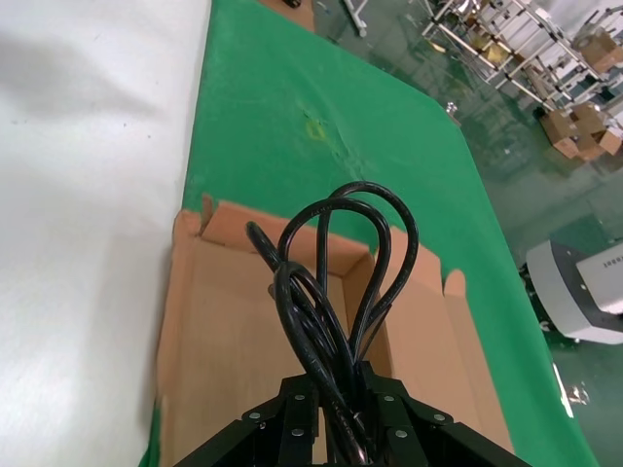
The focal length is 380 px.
The empty box at (225,332) is how far from the camera in cm? Roughly is fine. Spell it out. Thirty-four centimetres
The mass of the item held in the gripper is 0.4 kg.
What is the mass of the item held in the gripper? 0.4 kg
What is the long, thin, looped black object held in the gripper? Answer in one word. Cable
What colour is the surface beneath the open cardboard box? The surface is green.
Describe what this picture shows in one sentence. A black gripper holds a bundled black cable above an open cardboard box on a green surface, with a workshop-like room in the background.
